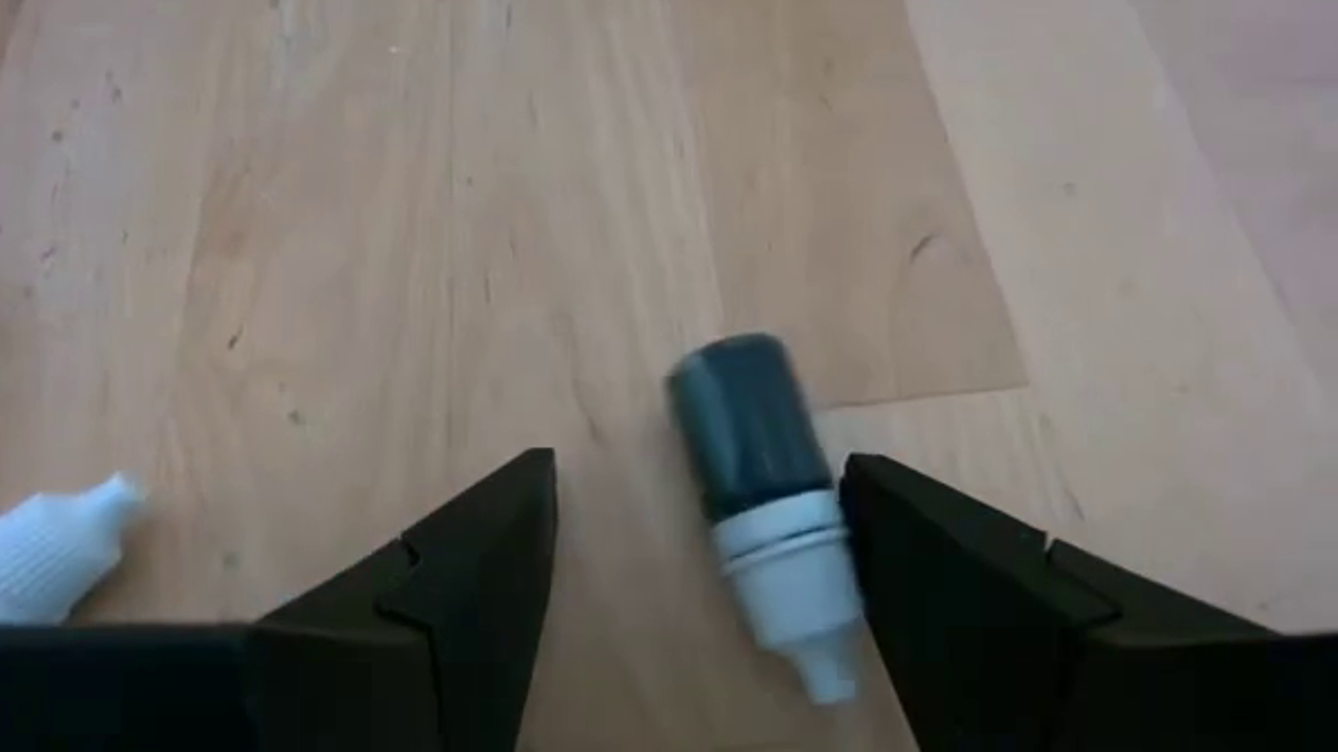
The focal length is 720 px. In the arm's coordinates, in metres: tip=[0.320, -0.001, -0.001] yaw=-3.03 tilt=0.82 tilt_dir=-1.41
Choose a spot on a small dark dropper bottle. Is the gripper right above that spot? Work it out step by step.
Small dark dropper bottle: pixel (759, 493)
Where the gripper would land: (695, 476)
Error right in the image ≈ 0.008 m
Error up in the image ≈ -0.006 m
Image right, in the arm's axes = (cos(yaw), sin(yaw)) = (cos(-3.03), sin(-3.03)) = (-0.994, -0.111)
Image up, in the arm's axes = (-sin(yaw), cos(yaw)) = (0.111, -0.994)
Move = error right * image right + error up * image up = 0.008 * (-0.994, -0.111) + (-0.006) * (0.111, -0.994) = (-0.009, 0.005) m
New position = tip + move = (0.320, -0.001) + (-0.009, 0.005) = (0.311, 0.004) m
Distance to move = sqrt((-0.009)^2 + 0.005^2) = 0.010 m
Lined up (within 0.02 m)? 0.010 < 0.02, so yes
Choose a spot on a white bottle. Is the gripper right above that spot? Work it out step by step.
White bottle: pixel (23, 547)
Where the gripper would land: (695, 476)
Error right in the image ≈ -0.092 m
Error up in the image ≈ -0.013 m
Image right, in the arm's axes = (cos(yaw), sin(yaw)) = (cos(-3.03), sin(-3.03)) = (-0.994, -0.111)
Image up, in the arm's axes = (-sin(yaw), cos(yaw)) = (0.111, -0.994)
Move = error right * image right + error up * image up = -0.092 * (-0.994, -0.111) + (-0.013) * (0.111, -0.994) = (0.090, 0.023) m
New position = tip + move = (0.320, -0.001) + (0.090, 0.023) = (0.410, 0.022) m
Distance to move = sqrt(0.090^2 + 0.023^2) = 0.093 m
Lined up (within 0.02 m)? 0.093 >= 0.02, so no
